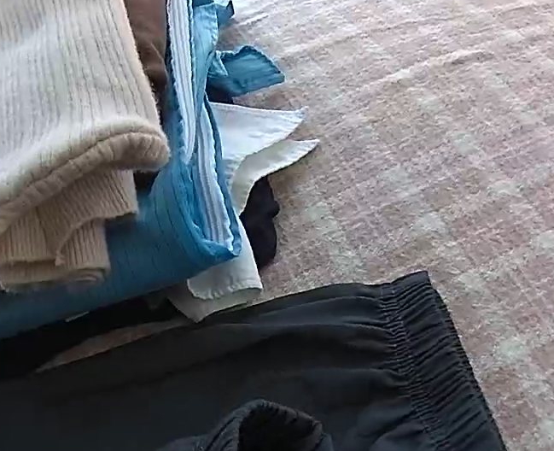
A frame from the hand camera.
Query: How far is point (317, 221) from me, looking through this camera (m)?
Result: Maybe 0.293 metres.
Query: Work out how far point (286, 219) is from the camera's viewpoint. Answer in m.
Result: It's about 0.301 metres away.
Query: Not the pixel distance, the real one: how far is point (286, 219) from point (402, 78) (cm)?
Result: Looks like 14.1 centimetres.
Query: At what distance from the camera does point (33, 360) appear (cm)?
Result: It's about 28.7 centimetres away.
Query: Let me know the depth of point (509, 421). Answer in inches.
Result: The depth is 7.6 inches.
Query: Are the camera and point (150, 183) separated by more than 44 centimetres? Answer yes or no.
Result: no
